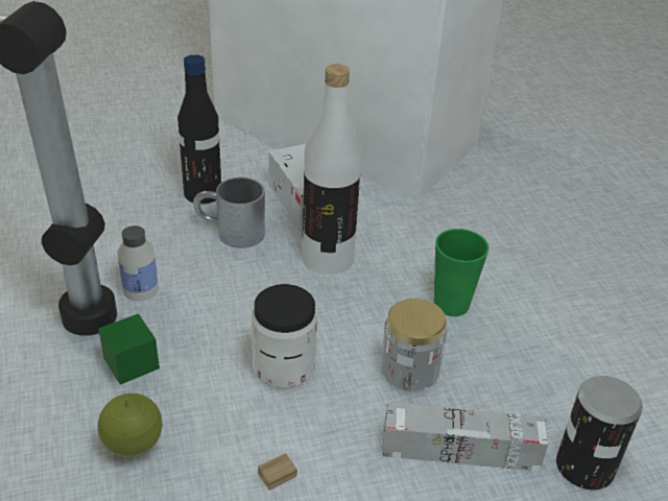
what is distance between the spot at pixel <68, 196> and the jar near <284, 335> Answer: approx. 11.6 inches
Does the spot at pixel <426, 358> sit beyond the 30 inches mark from the camera? True or false? Answer: true
Depth reading at the spot at pixel <281, 82>? Answer: approx. 54.9 inches
